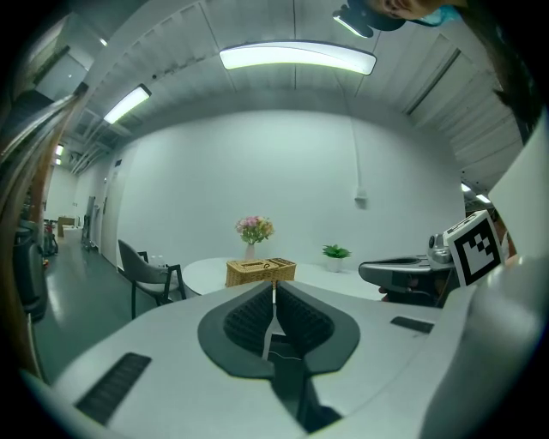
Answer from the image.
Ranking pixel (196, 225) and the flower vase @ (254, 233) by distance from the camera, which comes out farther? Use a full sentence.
Of pixel (196, 225) and the flower vase @ (254, 233), the more remote from the camera is pixel (196, 225).
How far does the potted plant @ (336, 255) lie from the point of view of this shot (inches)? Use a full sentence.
The camera sees the potted plant @ (336, 255) at a depth of 32.0 inches.
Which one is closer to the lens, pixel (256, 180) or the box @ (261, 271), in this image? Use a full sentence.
Between the box @ (261, 271) and pixel (256, 180), the nearer to the camera turns out to be the box @ (261, 271).
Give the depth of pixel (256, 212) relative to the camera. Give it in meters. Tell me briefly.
The camera is separated from pixel (256, 212) by 1.057 meters.
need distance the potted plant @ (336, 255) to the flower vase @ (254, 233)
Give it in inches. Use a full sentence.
The distance of the potted plant @ (336, 255) from the flower vase @ (254, 233) is about 22.4 inches.
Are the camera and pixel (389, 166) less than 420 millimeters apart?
No.
